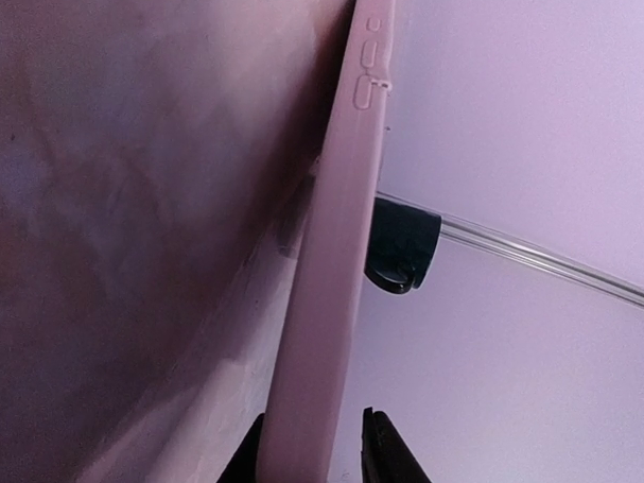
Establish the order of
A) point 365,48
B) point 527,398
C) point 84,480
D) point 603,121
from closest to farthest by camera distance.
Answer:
point 84,480 → point 365,48 → point 603,121 → point 527,398

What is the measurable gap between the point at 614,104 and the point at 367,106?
14.68 inches

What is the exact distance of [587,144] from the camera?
0.355 m

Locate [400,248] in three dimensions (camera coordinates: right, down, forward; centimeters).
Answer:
(8.2, 0.8, 38.8)

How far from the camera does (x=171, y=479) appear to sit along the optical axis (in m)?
0.082

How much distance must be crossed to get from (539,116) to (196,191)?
0.416 m

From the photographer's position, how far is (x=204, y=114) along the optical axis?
2.10 inches

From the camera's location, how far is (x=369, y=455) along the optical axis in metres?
0.076

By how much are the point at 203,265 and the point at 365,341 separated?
538 millimetres

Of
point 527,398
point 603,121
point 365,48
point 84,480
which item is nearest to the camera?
point 84,480

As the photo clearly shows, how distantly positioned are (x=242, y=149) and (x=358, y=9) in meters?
0.064

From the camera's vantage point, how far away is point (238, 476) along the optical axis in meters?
0.063

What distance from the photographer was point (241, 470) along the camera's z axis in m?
0.065

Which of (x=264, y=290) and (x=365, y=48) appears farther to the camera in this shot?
(x=264, y=290)

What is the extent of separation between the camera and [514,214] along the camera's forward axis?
54.6 cm

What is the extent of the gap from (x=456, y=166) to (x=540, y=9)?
0.270m

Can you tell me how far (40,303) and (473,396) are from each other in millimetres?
622

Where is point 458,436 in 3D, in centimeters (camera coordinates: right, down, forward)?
(21.6, 30.7, 51.0)

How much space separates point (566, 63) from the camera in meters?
0.279

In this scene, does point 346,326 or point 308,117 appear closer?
point 346,326

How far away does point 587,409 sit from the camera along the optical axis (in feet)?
1.658

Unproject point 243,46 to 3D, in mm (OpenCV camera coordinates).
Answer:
(-13, -33, 57)

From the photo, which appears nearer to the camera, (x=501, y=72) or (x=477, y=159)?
(x=501, y=72)
